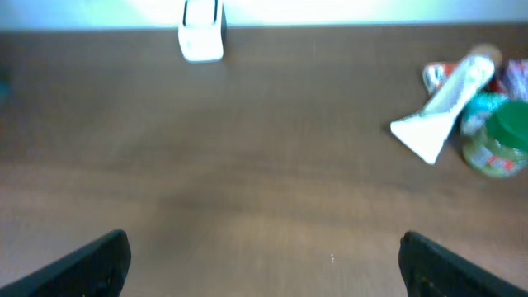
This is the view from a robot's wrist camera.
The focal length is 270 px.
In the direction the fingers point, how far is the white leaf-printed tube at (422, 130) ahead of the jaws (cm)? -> 30 cm.
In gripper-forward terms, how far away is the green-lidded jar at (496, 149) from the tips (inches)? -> 9 in.
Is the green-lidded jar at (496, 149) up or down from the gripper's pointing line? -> Down.
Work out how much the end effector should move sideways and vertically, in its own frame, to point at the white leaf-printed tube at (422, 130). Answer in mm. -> Right 235 mm, then down 68 mm.
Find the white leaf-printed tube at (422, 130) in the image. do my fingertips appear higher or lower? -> Lower.
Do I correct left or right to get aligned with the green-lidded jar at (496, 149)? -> Right.
